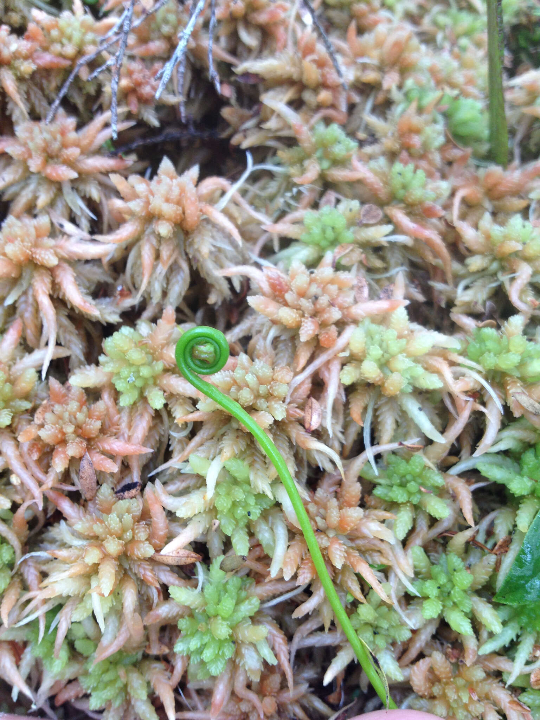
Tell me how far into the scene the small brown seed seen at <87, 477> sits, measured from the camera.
The distance from the camera to the small brown seed seen at <87, 477> is 9.2 centimetres.
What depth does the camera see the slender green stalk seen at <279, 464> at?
Along the camera's viewing axis, the slender green stalk seen at <279, 464> is 8.3 centimetres out.
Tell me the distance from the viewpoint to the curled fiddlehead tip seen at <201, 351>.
Relative to the camera, the curled fiddlehead tip seen at <201, 351> sits at a depth of 8.6 centimetres.
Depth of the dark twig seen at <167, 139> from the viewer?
From the lens, the dark twig seen at <167, 139> is about 10.9 centimetres away.
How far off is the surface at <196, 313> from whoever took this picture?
The distance between the camera and the surface at <196, 313> comes out to 10.8 centimetres.
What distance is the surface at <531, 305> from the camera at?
From the look of it, the surface at <531, 305> is 9.9 centimetres from the camera.
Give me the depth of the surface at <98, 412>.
The scene depth at the surface at <98, 412> is 9.4 centimetres.
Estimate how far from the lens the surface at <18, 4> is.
Along the camera's viewing axis, the surface at <18, 4> is 10.5 centimetres out.
